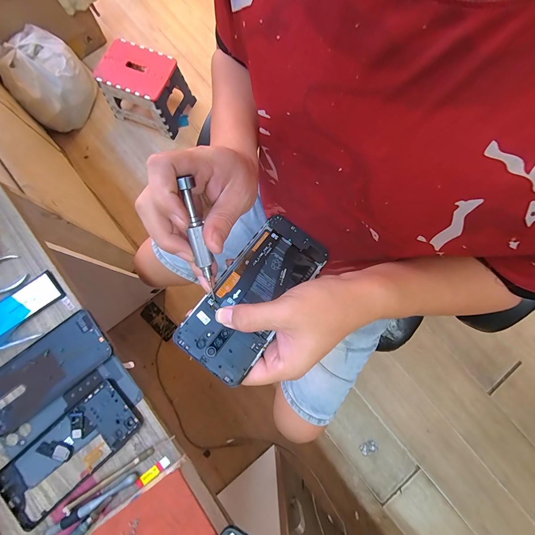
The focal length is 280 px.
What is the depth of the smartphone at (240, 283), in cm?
26.3
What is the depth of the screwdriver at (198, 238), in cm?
23.1
